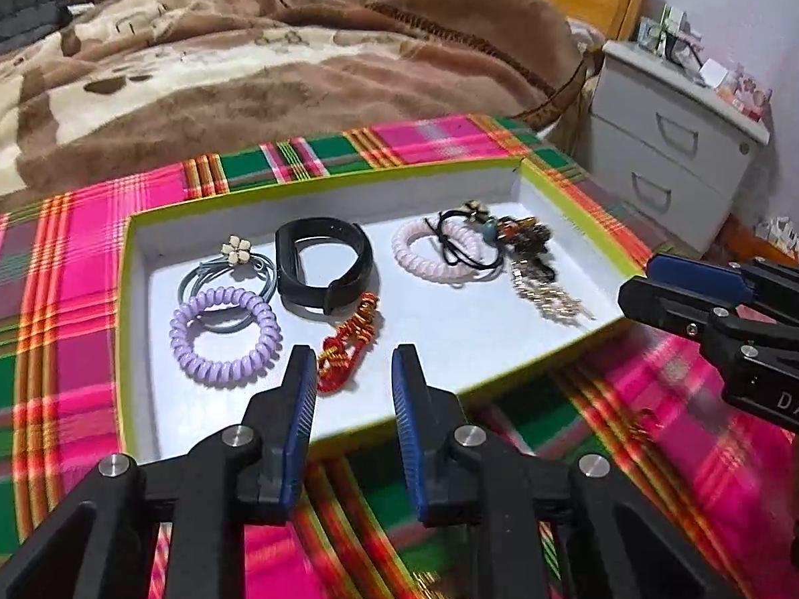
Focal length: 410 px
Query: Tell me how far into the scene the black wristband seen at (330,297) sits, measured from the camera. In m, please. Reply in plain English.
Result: The distance from the camera to the black wristband seen at (330,297) is 0.204 meters.
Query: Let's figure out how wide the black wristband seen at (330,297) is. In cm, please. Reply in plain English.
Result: A grasp on the black wristband seen at (330,297) requires a jaw opening of about 5.1 centimeters.
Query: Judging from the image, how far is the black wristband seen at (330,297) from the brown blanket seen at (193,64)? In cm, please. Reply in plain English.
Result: The direct distance between the black wristband seen at (330,297) and the brown blanket seen at (193,64) works out to 62.9 centimeters.
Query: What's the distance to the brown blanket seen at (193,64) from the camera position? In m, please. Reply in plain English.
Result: In camera coordinates, the brown blanket seen at (193,64) has a depth of 0.640 meters.
